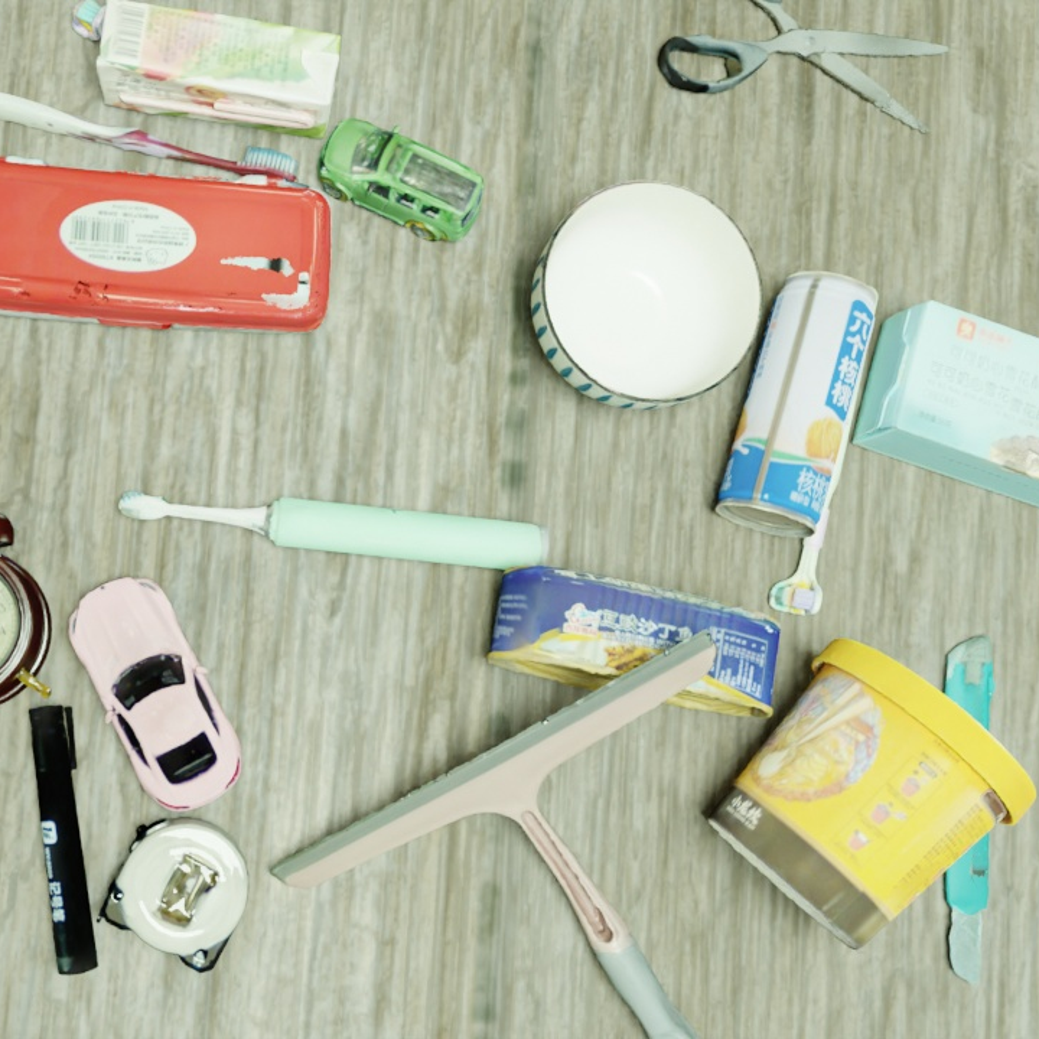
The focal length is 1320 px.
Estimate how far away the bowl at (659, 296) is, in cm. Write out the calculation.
Edge pixels: (530, 296), (761, 296)
Real span across the view ≈ 12.1 cm
Apparent span = 761 − 530 = 231 px
Depth = focal length × real span ÷ apparent span = 1320 × 12.1 ÷ 231 = 69.1 cm
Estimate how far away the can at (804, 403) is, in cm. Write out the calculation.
Edge pixels: (838, 274), (766, 533)
Real span across the view ≈ 14.3 cm
Apparent span = √((838 − 766)² + (533 − 274)²) = 269 px
Depth = focal length × real span ÷ apparent span = 1320 × 14.3 ÷ 269 = 70.2 cm
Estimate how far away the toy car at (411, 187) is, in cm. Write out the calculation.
Edge pixels: (323, 145), (476, 217)
Real span across the view ≈ 9.0 cm
Apparent span = √((476 − 323)² + (217 − 145)²) = 169 px
Depth = focal length × real span ÷ apparent span = 1320 × 9.0 ÷ 169 = 70.3 cm
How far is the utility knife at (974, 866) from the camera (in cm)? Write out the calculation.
Edge pixels: (970, 637), (967, 983)
Real span across the view ≈ 18.7 cm
Apparent span = √((970 − 967)² + (983 − 637)²) = 346 px
Depth = focal length × real span ÷ apparent span = 1320 × 18.7 ÷ 346 = 71.3 cm
